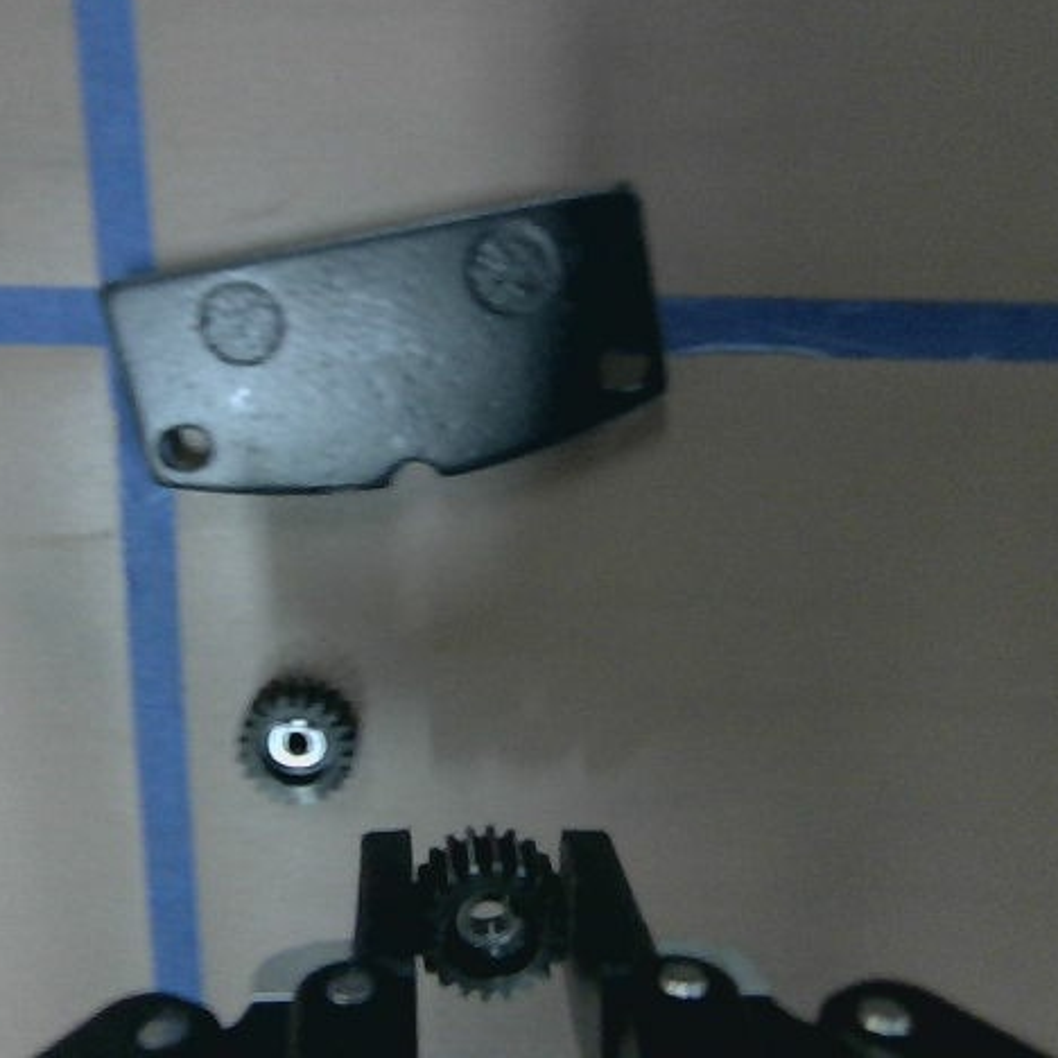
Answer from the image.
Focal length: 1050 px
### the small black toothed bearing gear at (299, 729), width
Approx. 0.8 inches

